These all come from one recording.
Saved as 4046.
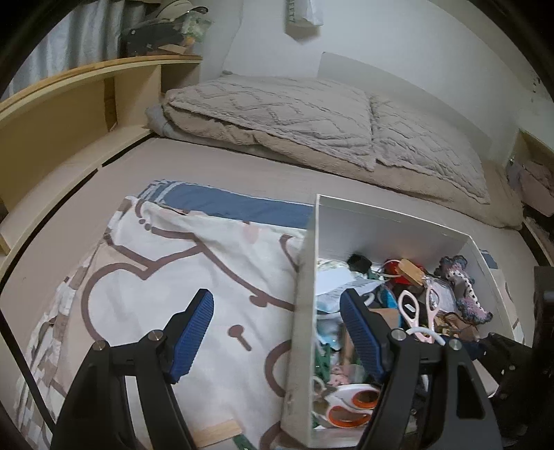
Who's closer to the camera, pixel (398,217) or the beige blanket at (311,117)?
pixel (398,217)
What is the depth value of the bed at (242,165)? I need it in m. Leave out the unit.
0.547
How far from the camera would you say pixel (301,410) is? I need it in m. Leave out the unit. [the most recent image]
0.110
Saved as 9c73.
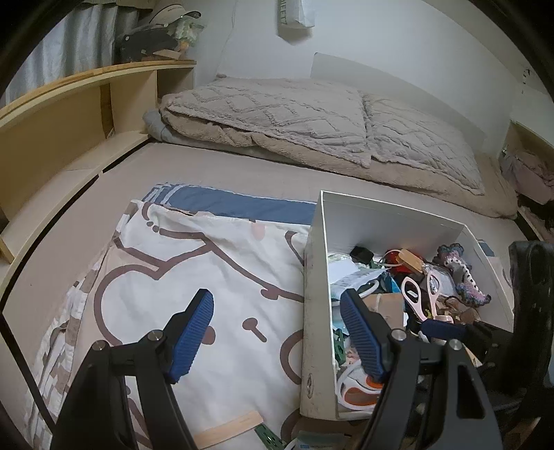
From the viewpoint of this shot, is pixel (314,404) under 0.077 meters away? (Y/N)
N
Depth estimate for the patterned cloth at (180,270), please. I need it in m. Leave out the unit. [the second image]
0.275
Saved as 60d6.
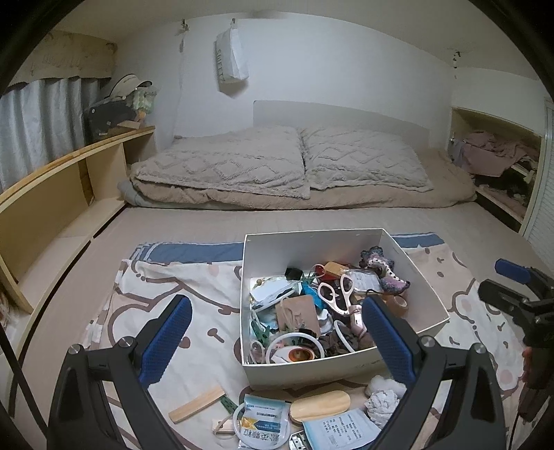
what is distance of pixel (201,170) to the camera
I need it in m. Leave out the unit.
0.750
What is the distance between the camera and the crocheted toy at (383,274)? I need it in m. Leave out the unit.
0.384
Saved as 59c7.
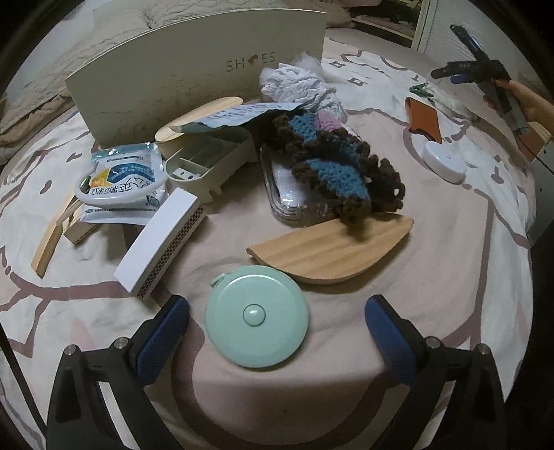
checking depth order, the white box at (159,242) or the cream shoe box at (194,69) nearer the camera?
white box
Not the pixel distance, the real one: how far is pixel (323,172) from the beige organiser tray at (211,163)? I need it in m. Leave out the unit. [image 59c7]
0.072
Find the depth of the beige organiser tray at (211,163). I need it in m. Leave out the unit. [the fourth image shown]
0.126
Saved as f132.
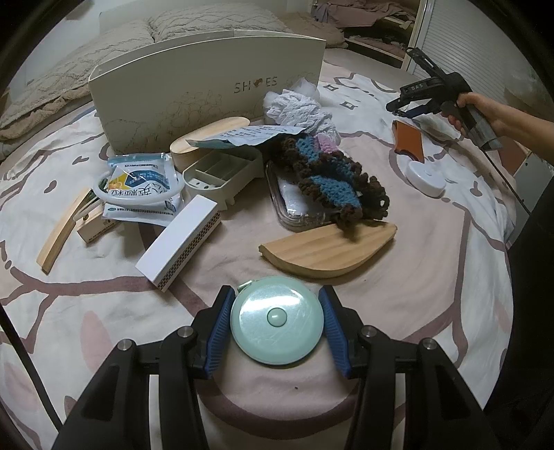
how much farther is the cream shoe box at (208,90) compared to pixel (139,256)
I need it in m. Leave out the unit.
0.050
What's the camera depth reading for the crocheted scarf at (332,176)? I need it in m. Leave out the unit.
0.132
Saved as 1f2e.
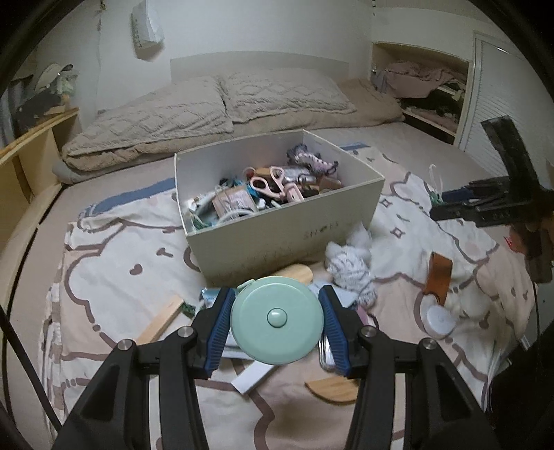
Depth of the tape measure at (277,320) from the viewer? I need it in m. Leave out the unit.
0.096
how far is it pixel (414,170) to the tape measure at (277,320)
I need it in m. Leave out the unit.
0.755
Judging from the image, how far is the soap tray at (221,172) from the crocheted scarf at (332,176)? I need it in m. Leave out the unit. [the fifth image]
0.082
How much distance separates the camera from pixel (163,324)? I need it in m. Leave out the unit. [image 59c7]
0.077
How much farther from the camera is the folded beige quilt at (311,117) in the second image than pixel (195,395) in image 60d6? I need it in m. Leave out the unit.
0.358
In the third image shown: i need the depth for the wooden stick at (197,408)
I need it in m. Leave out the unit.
0.214
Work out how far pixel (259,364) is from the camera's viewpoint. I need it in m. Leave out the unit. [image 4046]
0.209
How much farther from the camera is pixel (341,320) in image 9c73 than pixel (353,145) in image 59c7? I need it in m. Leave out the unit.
0.125
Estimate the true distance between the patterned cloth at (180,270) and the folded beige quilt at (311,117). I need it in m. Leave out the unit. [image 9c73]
0.591
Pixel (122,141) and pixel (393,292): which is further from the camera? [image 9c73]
pixel (122,141)
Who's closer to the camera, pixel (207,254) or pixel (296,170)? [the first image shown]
pixel (207,254)
